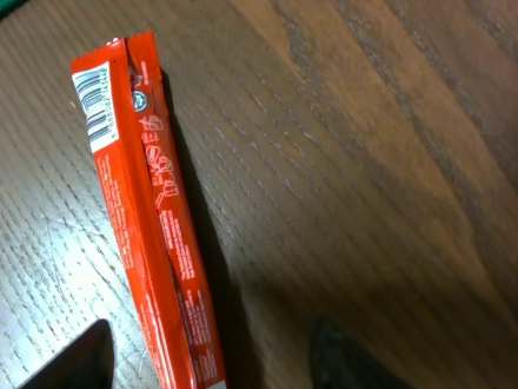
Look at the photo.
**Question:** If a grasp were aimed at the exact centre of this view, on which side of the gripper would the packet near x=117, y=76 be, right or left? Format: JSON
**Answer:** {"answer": "left"}

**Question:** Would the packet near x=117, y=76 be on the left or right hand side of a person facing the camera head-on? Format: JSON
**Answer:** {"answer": "right"}

